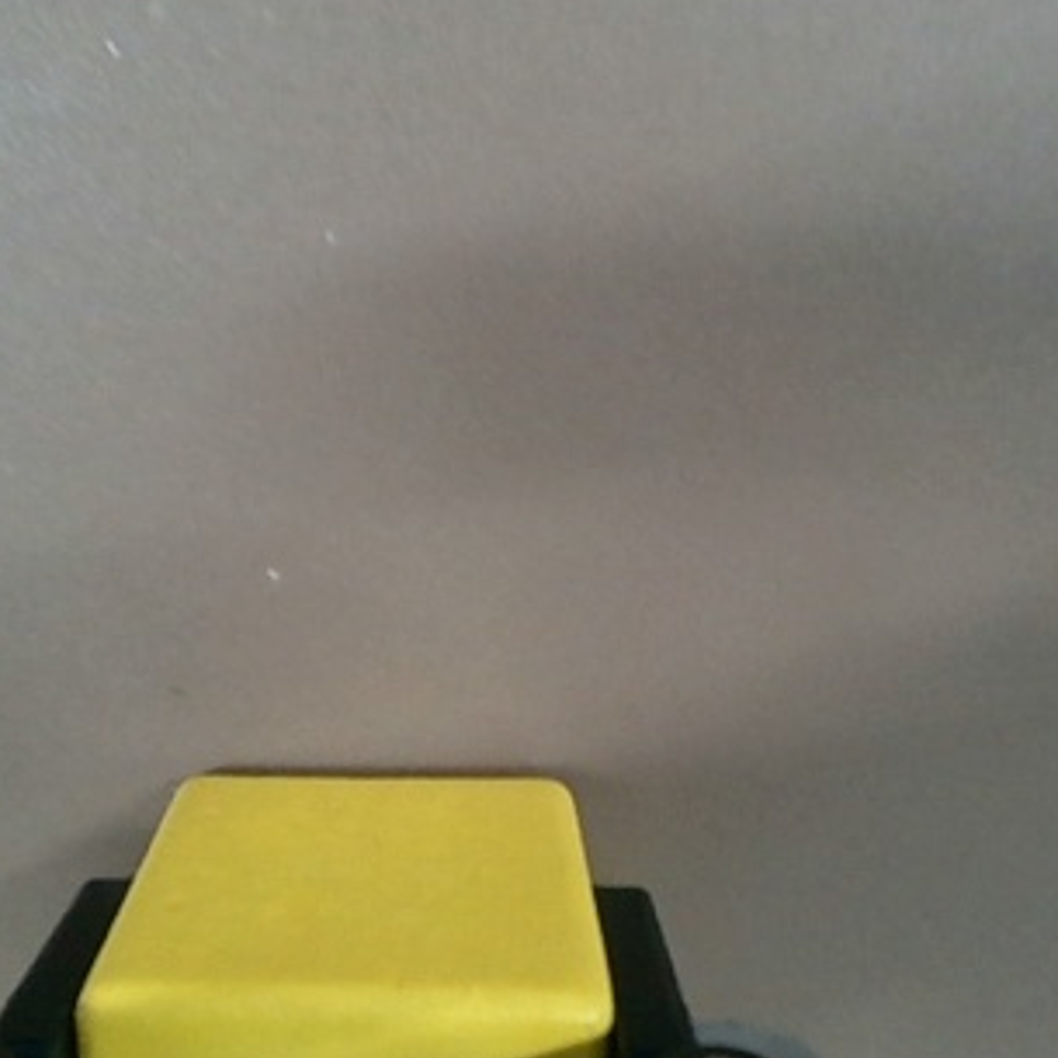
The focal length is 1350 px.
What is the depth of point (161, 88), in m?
0.155
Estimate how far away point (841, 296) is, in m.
0.161
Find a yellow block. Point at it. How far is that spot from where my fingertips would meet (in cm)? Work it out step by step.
Where the fingertips would meet: at (374, 962), depth ≈ 16.4 cm
Yellow block: at (341, 1007), depth ≈ 12.5 cm
Ahead = object depth - fingertip depth = 12.5 - 16.4 = -3.9 cm
Right of the fingertips ≈ 0.0 cm
Down from the fingertips ≈ -1.0 cm
Distance = √(ahead² + right² + down²) = √((-3.9)² + 0.0² + (-1.0)²) = 4.0 cm
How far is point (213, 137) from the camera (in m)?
0.156
